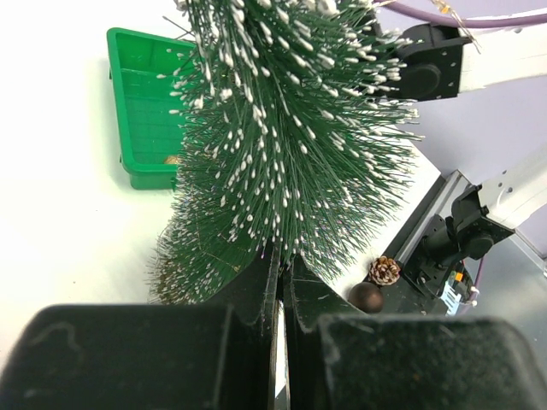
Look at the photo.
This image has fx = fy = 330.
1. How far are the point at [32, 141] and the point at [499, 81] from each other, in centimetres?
51.8
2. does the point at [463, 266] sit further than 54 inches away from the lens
No.
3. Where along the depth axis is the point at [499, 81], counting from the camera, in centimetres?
33.4
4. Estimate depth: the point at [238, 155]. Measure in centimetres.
12.3
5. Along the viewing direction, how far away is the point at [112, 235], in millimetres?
376
